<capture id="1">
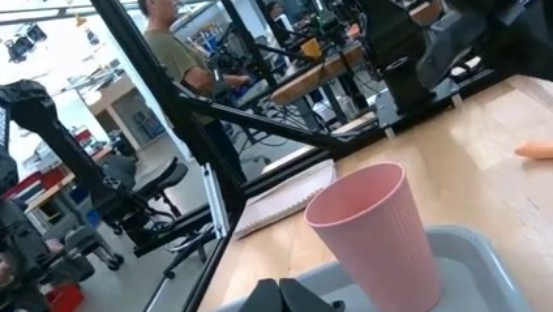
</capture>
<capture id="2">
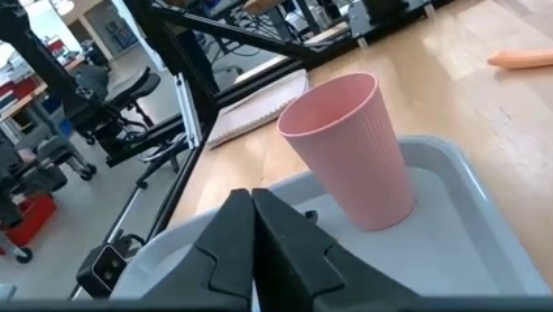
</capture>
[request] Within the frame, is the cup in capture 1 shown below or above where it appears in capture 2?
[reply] Below.
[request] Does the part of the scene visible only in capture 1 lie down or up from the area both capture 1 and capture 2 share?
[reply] Up.
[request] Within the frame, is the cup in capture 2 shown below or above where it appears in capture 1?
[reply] Above.
